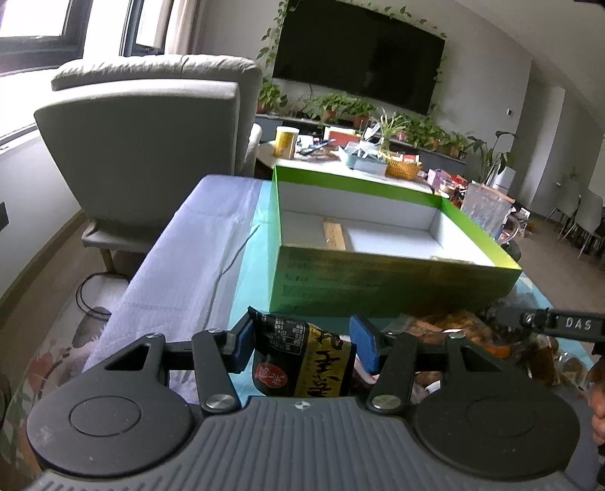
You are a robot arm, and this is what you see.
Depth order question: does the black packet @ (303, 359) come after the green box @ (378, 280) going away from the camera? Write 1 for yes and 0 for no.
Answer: 0
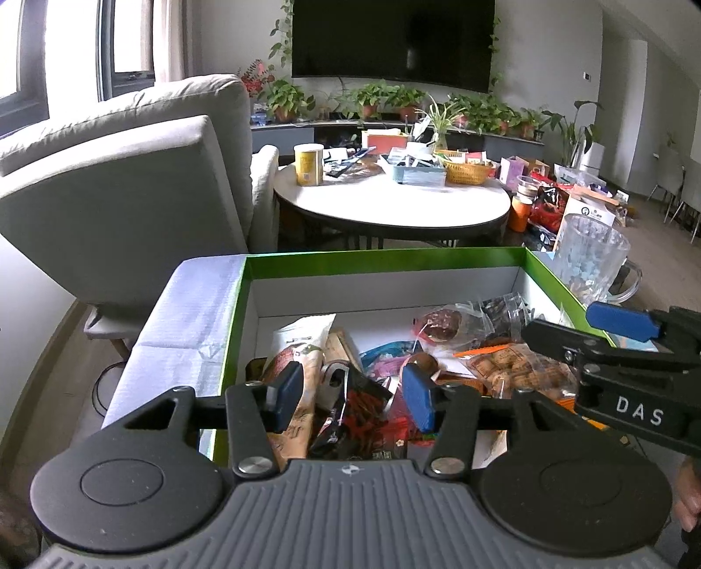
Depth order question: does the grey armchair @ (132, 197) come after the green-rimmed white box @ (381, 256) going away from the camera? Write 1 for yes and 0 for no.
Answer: 1
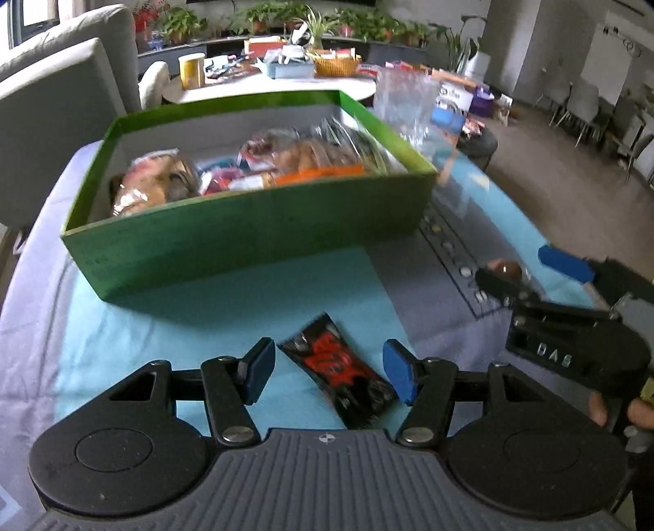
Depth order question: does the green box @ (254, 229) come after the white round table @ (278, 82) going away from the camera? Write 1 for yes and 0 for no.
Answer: 0
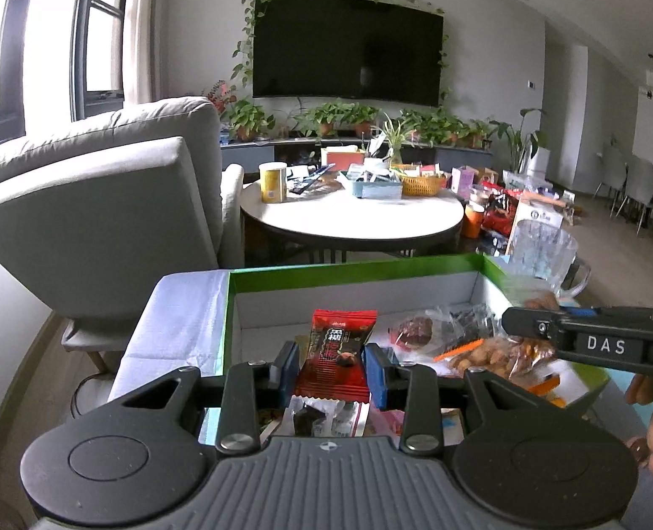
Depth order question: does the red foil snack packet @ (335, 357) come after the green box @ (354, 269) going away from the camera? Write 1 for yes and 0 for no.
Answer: 0
